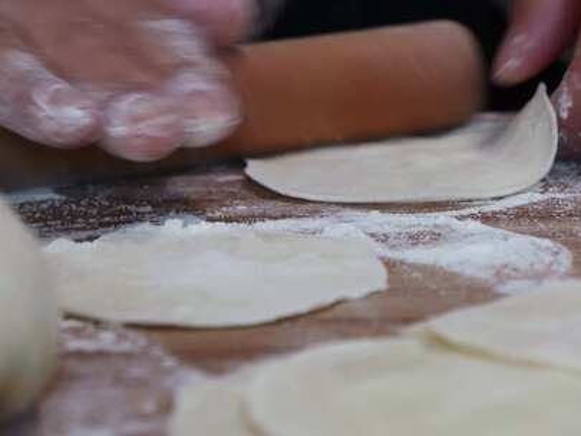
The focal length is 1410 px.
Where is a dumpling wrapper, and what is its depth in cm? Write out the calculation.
Position in the image: (208, 276)
Endpoints: (56, 276), (386, 273)
Size in pixels = sqrt((386 - 56)^2 + (276 - 273)^2) = 330 px
True size ≈ 8.5 cm
Distance = focal length * true size / size in pixels = 1410 * 8.5 / 330 = 36.3 cm
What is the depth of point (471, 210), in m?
0.421
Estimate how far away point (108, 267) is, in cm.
37.0
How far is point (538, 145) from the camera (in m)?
0.452
